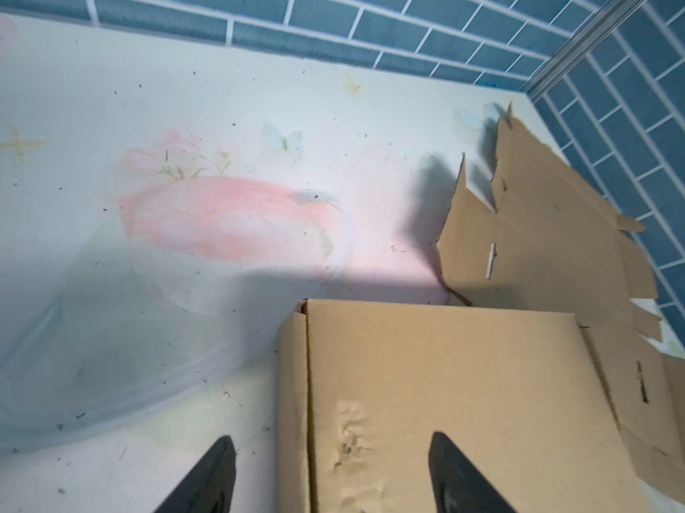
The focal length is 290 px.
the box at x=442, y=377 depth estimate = 19.2 cm
